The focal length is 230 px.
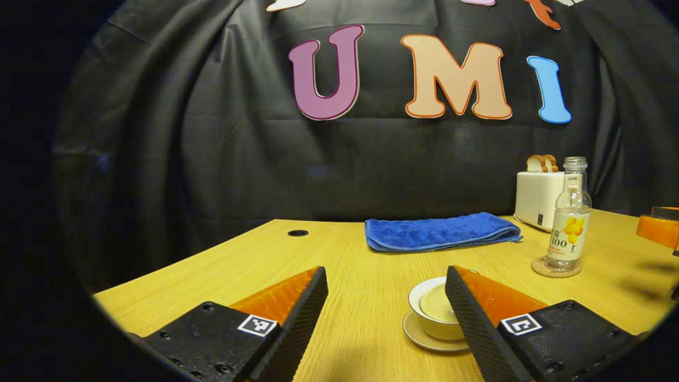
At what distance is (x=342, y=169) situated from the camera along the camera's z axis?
2.198ft

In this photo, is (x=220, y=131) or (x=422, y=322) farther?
(x=220, y=131)

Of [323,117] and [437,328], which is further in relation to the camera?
[323,117]

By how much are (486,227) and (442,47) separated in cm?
61.7

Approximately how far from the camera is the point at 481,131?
54.7cm

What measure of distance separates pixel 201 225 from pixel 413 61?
839 mm

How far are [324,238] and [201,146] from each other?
45.1 cm

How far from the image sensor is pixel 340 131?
0.652 meters

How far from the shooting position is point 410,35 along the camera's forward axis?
53.8 cm

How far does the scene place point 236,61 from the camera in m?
0.590

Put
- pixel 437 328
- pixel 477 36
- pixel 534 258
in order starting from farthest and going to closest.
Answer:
1. pixel 477 36
2. pixel 534 258
3. pixel 437 328

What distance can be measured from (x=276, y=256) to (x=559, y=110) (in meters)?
0.950

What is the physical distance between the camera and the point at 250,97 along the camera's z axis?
0.653m

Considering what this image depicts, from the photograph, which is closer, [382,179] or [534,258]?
[534,258]

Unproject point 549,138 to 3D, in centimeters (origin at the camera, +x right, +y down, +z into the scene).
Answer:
(66.1, -18.0, 47.8)

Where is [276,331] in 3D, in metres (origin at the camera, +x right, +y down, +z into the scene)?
(-0.029, 0.064, 0.074)

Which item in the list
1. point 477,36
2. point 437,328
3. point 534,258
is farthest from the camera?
point 477,36

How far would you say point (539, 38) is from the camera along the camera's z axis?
403 mm

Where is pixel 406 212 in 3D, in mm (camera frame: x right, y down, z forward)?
(197, 76, 654)

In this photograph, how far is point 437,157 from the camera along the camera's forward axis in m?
0.596

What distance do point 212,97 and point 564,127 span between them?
1142 millimetres

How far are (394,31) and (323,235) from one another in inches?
29.25

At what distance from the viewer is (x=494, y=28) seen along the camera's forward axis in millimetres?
459
